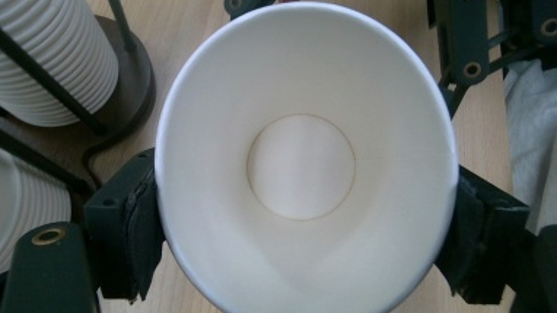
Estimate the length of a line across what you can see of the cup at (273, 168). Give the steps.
True size ≈ 7.6 cm
Edge pixels: (156, 168), (457, 168)
Apparent size = 457 - 156 = 301 px
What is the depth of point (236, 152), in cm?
11.8
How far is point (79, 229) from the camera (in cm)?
6.9
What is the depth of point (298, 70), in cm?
9.8
